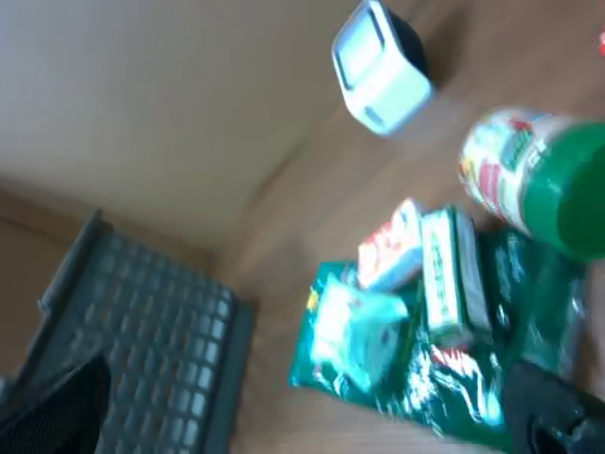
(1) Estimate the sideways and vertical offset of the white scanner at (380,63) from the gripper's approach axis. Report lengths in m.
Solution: To center the white scanner at (380,63) on the tool axis, the gripper moves 0.077 metres to the right and 0.047 metres up.
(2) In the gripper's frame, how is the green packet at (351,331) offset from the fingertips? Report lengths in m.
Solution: Measured from the fingertips in the gripper's own frame, the green packet at (351,331) lies 0.035 metres to the right, 0.144 metres down and 0.194 metres forward.
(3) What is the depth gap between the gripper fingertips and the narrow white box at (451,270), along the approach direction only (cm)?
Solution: About 16.0 centimetres along the axis.
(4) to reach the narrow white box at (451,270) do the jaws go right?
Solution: yep
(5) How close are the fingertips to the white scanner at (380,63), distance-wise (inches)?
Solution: 16.4 inches, roughly.
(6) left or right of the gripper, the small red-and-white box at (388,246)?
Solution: Should be right.
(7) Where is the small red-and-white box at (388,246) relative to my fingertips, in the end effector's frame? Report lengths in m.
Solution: Move the gripper 0.067 metres to the right, 0.087 metres down and 0.232 metres forward.
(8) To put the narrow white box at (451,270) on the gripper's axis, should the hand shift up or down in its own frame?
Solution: In the gripper's frame, pointing straight at the narrow white box at (451,270) requires the gripper to move down.
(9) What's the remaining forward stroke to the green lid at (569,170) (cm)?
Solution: 10.8 centimetres more.
